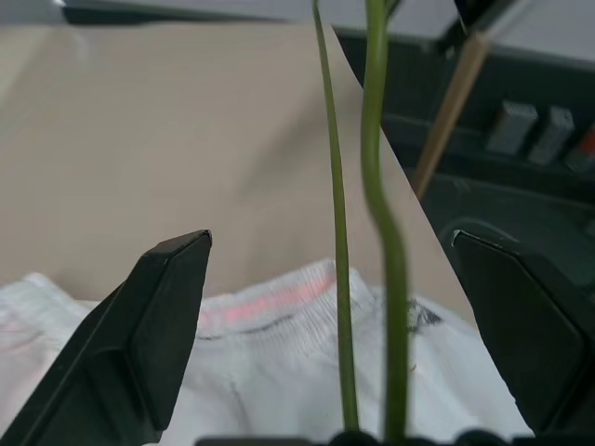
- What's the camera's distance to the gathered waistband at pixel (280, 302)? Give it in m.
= 0.241
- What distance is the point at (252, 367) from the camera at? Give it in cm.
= 20.5
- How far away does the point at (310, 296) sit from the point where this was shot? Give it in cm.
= 24.0
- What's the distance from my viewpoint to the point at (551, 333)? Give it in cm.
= 6.6
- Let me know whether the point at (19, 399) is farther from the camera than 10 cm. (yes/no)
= Yes
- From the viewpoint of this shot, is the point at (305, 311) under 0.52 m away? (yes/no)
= Yes
